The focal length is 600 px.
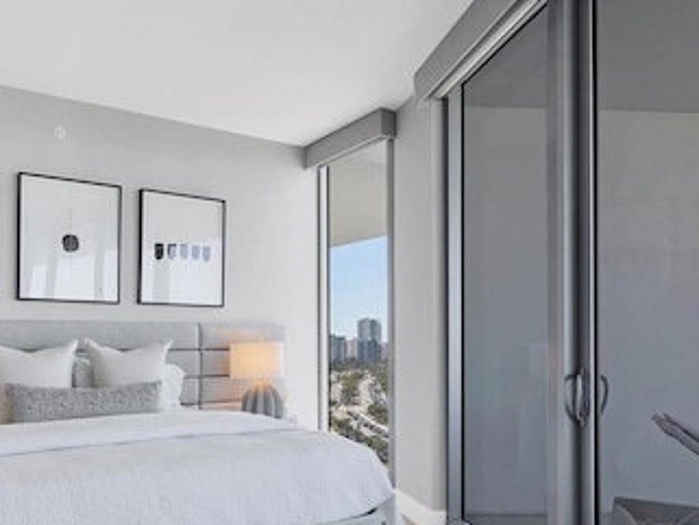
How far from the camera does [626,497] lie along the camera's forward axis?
7.75 feet

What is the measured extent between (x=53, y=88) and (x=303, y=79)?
1.58 meters

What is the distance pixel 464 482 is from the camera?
363 cm

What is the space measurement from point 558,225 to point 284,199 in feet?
8.53

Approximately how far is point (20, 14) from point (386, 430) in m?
3.42

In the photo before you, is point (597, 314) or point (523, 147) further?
point (523, 147)

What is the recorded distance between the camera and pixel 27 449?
192 cm

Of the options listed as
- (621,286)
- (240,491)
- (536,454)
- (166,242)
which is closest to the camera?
(240,491)

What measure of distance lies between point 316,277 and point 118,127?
1.93m

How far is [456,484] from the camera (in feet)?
11.9

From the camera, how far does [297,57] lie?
139 inches

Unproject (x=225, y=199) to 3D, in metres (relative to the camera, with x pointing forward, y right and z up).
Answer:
(4.49, -0.96, 0.47)

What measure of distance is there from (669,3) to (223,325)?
3.01 meters

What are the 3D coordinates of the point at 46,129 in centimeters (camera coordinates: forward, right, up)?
(367, -197, 86)

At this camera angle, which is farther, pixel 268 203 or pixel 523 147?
pixel 268 203

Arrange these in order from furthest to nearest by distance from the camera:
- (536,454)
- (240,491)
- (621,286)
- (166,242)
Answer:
1. (166,242)
2. (536,454)
3. (621,286)
4. (240,491)

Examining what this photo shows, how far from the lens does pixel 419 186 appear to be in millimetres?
4025

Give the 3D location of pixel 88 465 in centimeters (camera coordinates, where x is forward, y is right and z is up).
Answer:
(179, -87, -67)

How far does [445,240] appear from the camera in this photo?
382 centimetres

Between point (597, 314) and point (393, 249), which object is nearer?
point (597, 314)

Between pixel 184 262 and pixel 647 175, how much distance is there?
285 centimetres

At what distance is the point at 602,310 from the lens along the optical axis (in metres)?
2.54

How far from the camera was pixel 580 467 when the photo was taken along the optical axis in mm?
2548
